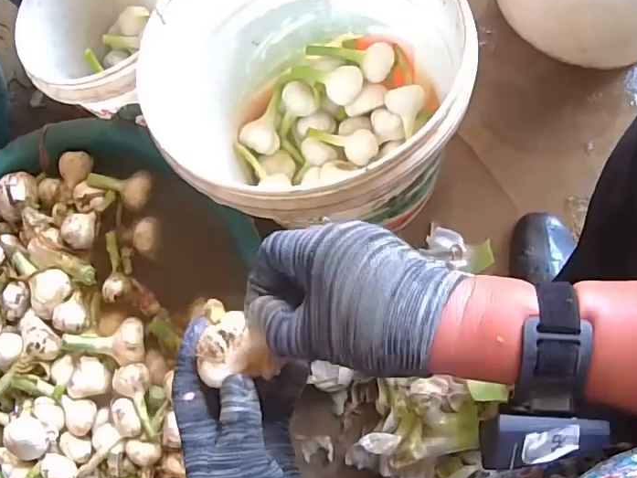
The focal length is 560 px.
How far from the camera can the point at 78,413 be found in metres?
0.587

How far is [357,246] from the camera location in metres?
0.290

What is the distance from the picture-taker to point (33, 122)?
2.838 ft

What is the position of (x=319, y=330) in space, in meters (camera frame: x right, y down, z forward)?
(0.000, 0.047, 0.290)

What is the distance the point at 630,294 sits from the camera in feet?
0.841

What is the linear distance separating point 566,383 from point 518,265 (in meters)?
0.421

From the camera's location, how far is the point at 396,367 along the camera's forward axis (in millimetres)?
280

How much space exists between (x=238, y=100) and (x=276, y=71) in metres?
0.067

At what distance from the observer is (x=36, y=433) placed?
0.561 m

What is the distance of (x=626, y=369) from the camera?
0.242 m

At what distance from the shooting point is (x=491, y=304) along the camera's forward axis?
0.271 metres

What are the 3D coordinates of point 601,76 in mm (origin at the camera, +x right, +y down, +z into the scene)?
(370, -233, 668)

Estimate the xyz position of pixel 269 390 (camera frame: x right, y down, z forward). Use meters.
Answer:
(-0.034, 0.103, 0.375)

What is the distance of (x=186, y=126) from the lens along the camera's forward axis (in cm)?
58.5
